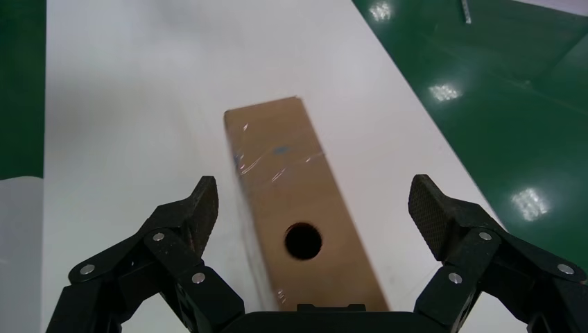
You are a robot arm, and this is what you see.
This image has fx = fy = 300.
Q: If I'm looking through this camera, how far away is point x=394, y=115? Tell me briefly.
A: 50.6 cm, roughly.
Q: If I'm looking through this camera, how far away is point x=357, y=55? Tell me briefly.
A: 56.3 cm, roughly.
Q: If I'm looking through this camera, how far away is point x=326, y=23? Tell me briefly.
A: 59.8 cm, roughly.
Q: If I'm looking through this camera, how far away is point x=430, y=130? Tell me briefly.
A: 49.8 cm, roughly.
